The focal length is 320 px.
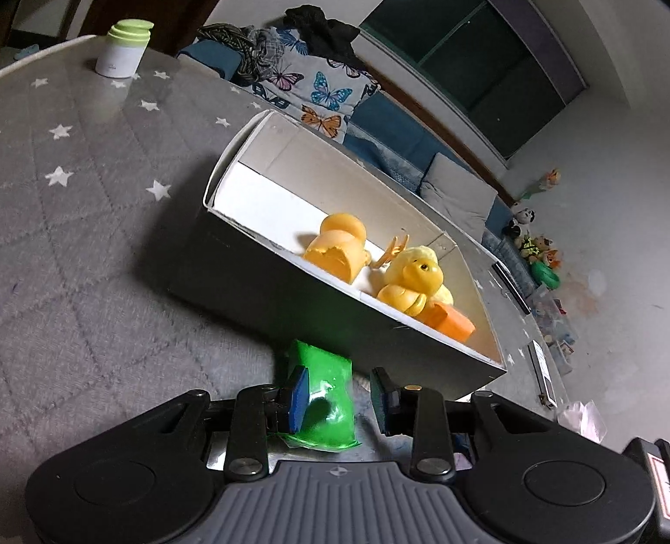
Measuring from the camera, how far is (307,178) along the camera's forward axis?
33.2cm

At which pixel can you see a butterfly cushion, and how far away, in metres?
(320, 100), 1.455 metres

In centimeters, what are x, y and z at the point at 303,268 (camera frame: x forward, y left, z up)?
(16.4, 1.6, 0.2)

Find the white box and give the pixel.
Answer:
(251, 273)

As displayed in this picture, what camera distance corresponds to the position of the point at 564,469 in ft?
0.15

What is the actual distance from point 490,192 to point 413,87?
1.01 meters

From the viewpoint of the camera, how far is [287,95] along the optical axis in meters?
1.39

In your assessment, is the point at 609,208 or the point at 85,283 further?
the point at 609,208

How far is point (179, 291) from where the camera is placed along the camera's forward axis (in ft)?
0.59

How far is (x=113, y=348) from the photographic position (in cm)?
14.0

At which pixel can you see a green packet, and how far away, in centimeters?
(327, 397), 17.8 centimeters

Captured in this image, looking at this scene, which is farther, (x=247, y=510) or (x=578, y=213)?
(x=578, y=213)

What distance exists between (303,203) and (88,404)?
0.922ft

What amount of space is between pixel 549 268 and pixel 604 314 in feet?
1.95

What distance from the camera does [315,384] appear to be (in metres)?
0.18

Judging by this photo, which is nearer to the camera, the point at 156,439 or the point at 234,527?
the point at 234,527

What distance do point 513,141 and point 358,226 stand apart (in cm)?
331.4

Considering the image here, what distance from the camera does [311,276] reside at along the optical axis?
0.545ft

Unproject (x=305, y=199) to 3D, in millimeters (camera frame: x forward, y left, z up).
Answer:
(348, 32, 80)

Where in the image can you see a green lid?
(131, 30)

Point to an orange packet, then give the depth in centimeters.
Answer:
[453, 323], 27.3 centimeters

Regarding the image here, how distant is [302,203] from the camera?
34.2cm
